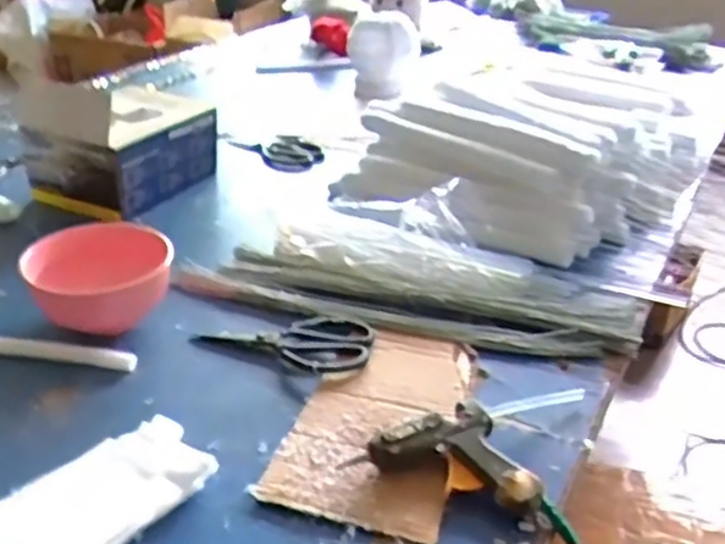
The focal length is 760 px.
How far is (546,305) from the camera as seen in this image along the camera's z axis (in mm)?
821

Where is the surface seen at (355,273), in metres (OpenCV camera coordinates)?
(-0.008, 0.002, 0.866)

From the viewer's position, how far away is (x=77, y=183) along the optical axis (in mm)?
1042

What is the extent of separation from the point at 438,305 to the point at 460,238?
0.09 metres

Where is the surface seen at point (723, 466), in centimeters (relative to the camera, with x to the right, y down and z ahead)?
(72.3, 39.0, 153.3)

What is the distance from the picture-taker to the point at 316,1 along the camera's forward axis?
1.89 m

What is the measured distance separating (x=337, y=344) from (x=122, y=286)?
220 millimetres

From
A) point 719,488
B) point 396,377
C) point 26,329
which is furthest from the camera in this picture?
point 719,488

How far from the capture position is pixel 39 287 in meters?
0.74

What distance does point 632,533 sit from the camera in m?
0.84

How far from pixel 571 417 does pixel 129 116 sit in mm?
757

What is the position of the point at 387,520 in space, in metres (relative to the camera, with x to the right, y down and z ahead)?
(0.019, 0.188, 0.580)

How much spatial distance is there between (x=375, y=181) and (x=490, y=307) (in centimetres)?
31.6

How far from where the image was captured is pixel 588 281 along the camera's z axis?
888 mm

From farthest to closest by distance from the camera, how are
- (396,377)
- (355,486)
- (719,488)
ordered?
(719,488) → (396,377) → (355,486)

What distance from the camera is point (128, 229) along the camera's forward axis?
832 millimetres

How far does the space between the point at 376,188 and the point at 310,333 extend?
0.32 meters

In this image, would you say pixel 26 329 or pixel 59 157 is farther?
pixel 59 157

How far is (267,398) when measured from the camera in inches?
27.94

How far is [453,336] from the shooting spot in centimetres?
78.4

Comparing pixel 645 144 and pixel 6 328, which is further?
pixel 645 144

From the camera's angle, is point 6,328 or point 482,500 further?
point 6,328

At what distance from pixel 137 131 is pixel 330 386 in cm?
53.2
